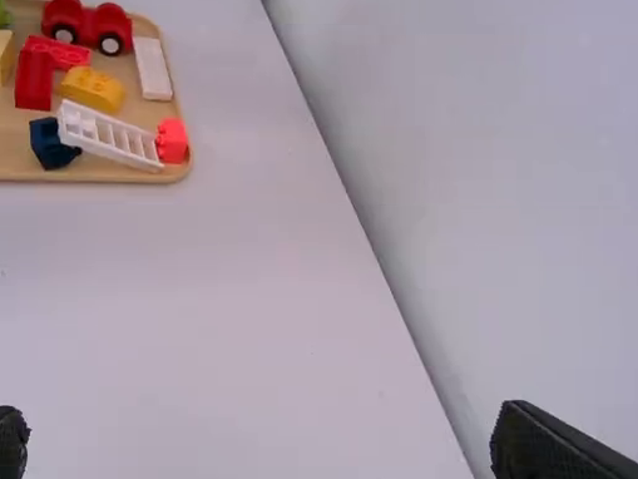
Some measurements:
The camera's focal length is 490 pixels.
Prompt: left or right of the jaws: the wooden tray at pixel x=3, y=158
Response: left

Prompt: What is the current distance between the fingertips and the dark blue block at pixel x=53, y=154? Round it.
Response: 39 centimeters

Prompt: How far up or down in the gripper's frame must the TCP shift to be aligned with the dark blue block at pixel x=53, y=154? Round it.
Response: down: 4 centimeters

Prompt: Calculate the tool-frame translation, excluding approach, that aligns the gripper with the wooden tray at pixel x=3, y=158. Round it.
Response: left: 23 centimeters; down: 4 centimeters

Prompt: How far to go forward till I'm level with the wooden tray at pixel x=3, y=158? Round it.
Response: 35 centimeters

